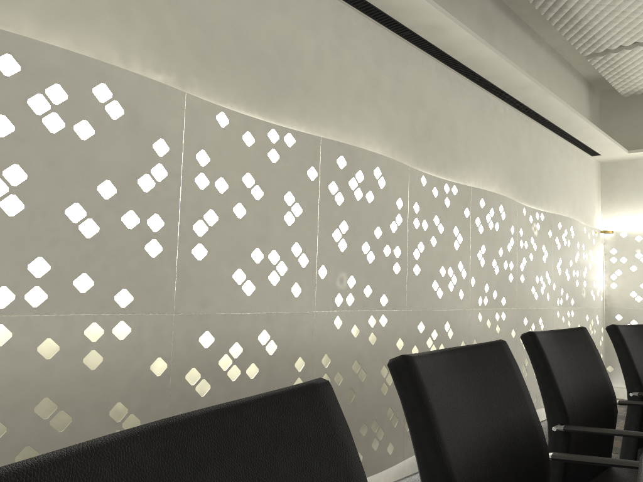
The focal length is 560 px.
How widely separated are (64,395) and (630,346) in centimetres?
173

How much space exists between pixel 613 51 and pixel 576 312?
1859 mm

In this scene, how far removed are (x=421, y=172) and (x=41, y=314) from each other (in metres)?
1.80

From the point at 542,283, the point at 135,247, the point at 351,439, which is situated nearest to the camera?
the point at 351,439

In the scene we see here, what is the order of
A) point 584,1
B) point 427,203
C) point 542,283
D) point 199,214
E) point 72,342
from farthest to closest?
1. point 542,283
2. point 584,1
3. point 427,203
4. point 199,214
5. point 72,342

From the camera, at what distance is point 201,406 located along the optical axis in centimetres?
165

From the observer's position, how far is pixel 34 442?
4.28ft

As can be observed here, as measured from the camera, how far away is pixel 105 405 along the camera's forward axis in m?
1.44

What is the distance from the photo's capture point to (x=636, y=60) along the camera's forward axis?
389 cm

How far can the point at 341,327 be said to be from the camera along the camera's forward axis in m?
2.16

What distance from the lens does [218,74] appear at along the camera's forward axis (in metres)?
1.81

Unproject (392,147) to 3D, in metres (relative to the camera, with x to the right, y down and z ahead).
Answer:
(0.33, -0.43, 2.54)

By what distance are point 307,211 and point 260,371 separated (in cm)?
59

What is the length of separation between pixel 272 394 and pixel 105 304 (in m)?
1.10

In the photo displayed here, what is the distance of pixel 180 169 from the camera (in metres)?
1.62

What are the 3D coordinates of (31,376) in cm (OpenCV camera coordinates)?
(-69, 32, 132)

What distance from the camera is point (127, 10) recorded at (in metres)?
1.58

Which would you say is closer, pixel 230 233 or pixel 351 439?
pixel 351 439

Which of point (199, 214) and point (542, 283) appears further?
point (542, 283)

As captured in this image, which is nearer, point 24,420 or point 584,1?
point 24,420

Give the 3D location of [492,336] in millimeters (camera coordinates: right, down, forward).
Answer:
(961, 534, 3126)

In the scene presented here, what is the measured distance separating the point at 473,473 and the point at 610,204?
15.3 feet

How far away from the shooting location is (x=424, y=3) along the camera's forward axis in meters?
2.28
